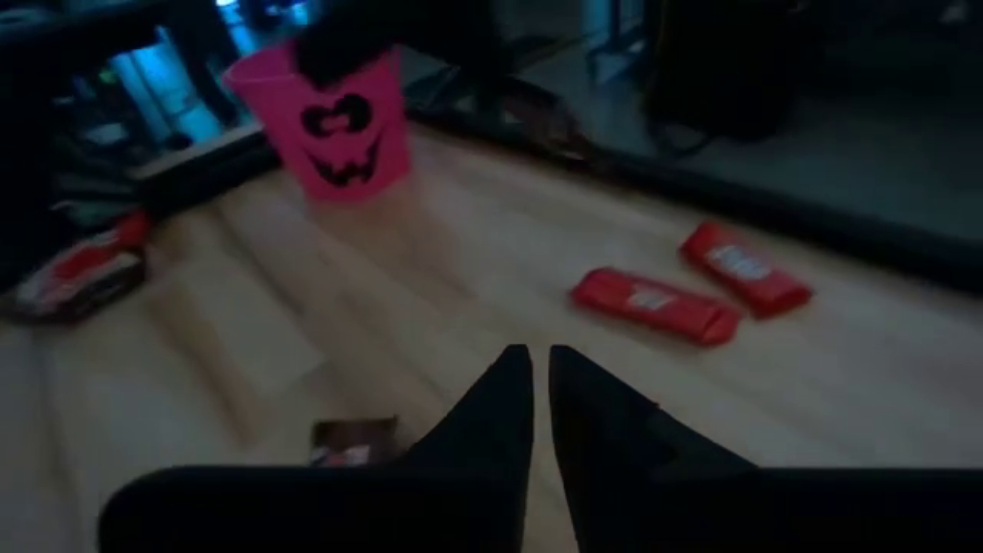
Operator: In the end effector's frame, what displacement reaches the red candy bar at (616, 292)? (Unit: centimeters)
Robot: It's 6 centimeters right, 5 centimeters down and 17 centimeters forward.
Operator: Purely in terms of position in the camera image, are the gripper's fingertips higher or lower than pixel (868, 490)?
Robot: The gripper's fingertips are higher in the camera image.
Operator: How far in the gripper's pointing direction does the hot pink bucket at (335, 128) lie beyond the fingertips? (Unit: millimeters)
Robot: 331 millimeters ahead.
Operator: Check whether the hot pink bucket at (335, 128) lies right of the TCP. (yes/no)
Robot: no
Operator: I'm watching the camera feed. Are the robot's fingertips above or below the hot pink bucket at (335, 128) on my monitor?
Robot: The robot's fingertips appear below the hot pink bucket at (335, 128) in the picture.
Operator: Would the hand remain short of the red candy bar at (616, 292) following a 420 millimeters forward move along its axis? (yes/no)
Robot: no
